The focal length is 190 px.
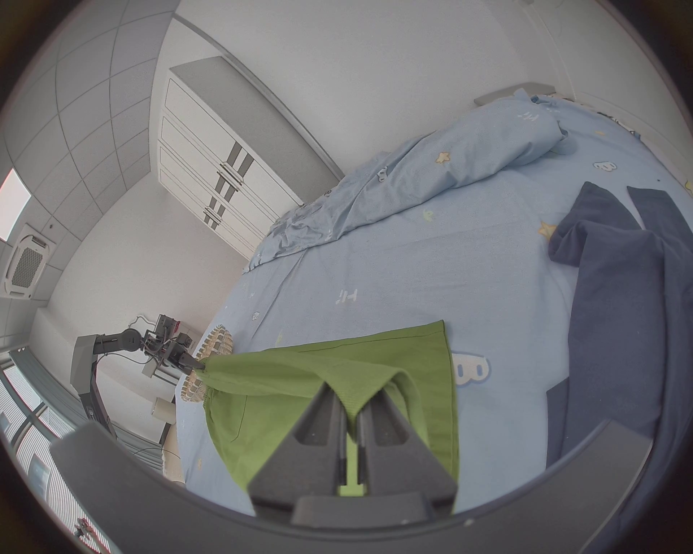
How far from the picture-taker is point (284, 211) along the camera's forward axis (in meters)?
1.410

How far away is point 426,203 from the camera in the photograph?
37.3 centimetres

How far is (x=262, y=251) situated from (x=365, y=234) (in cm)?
74.3

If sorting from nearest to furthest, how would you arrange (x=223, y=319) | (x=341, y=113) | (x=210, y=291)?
(x=223, y=319) < (x=341, y=113) < (x=210, y=291)

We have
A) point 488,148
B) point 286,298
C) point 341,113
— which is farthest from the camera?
point 341,113

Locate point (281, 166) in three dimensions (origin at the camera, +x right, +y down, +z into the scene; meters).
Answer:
(-0.451, -0.780, 1.152)

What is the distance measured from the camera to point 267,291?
2.180 feet

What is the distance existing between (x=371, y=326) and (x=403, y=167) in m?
0.399

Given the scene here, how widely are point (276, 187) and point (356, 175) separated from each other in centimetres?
82.9

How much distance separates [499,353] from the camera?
14.1cm

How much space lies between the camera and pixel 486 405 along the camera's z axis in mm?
121

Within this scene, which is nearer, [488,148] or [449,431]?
[449,431]

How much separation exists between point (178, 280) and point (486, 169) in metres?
3.507

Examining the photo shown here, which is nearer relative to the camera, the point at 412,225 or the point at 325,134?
the point at 412,225

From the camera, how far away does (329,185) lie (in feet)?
4.777

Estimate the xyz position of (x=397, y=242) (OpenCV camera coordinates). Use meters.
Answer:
(0.100, -0.069, 0.355)

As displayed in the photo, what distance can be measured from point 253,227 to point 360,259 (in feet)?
5.556

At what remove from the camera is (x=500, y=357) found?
138mm

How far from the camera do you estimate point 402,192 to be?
15.96 inches

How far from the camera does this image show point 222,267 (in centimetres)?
251.5

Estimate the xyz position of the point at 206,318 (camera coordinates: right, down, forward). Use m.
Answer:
(-2.313, 0.671, 2.628)

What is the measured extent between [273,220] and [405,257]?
1508 mm

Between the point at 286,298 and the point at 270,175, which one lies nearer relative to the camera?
the point at 286,298
